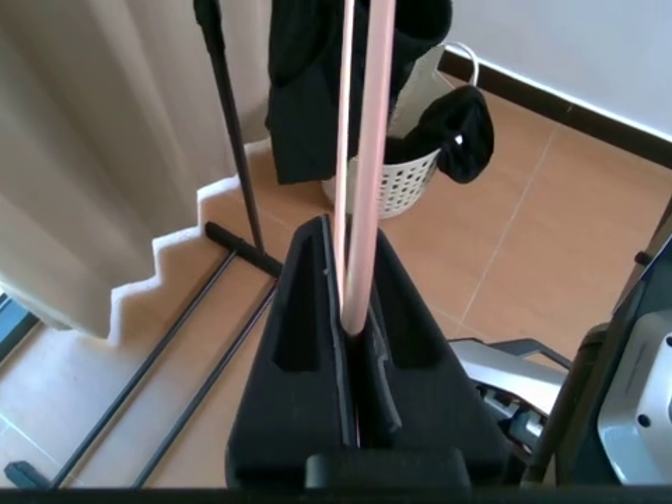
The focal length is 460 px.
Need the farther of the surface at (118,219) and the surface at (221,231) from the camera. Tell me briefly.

Farther: the surface at (221,231)

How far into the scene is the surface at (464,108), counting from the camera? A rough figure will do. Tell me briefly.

Somewhere near 107 cm.

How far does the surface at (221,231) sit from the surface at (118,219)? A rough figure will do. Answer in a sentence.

I get 33 cm.

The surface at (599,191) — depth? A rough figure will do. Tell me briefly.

About 140 cm.

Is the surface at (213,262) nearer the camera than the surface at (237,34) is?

no

